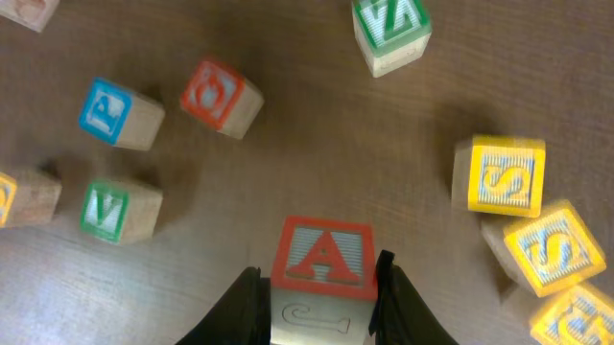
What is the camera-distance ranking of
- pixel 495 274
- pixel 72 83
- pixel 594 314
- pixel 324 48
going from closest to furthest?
pixel 594 314 < pixel 495 274 < pixel 324 48 < pixel 72 83

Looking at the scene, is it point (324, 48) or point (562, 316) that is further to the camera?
point (324, 48)

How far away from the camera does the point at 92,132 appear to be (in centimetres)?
18.8

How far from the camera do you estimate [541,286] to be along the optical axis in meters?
0.137

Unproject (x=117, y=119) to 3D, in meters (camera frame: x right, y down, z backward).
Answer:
(-0.112, -0.031, -0.185)

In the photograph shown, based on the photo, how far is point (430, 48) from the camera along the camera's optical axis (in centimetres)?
18.7

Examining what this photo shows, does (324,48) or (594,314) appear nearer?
(594,314)

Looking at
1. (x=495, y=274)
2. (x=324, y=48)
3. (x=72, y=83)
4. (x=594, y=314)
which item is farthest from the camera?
(x=72, y=83)

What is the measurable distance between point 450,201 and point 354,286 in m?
0.120

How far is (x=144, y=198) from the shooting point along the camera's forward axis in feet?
0.643

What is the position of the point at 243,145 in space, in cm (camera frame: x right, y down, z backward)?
(-4.0, -1.7, -20.2)

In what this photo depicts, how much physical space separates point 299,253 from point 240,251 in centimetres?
12.2

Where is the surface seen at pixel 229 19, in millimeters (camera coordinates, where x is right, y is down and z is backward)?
(-50, -103, -209)

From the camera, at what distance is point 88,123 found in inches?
7.43

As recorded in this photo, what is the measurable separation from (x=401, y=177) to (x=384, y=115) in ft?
0.129

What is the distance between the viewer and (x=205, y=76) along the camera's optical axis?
0.176 m

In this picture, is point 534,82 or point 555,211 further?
point 534,82

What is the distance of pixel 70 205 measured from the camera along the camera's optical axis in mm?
227

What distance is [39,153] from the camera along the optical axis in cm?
23.4

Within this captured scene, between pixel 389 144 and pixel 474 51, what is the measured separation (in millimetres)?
73

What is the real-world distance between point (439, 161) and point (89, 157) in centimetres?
23.9

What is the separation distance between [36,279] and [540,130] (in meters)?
0.351

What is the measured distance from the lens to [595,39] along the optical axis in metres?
0.170
